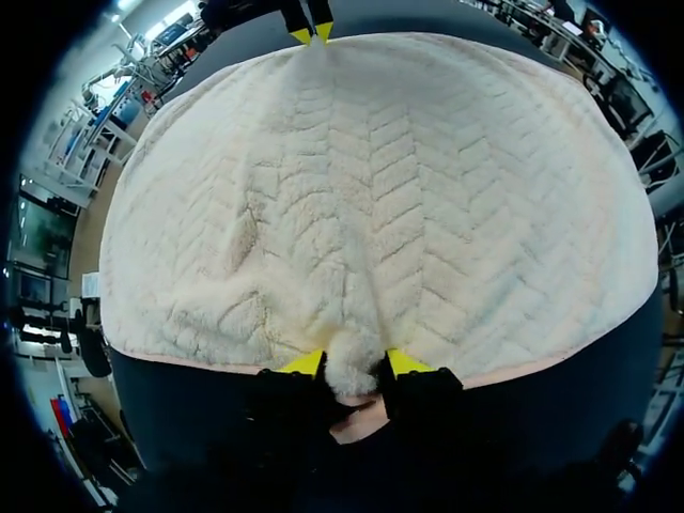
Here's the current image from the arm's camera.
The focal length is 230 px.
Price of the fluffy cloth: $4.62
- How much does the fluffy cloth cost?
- The fluffy cloth costs $4.62.
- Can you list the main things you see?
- I can see a fluffy cream cloth on a dark surface, black grippers with yellow tips, and desks and chairs in the background.
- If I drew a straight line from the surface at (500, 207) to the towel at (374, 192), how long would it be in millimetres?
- 72 millimetres
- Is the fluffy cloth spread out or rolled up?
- It is mostly spread out, with part of it bunched up near the grippers.
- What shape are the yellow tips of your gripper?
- The yellow tips look roughly triangular.
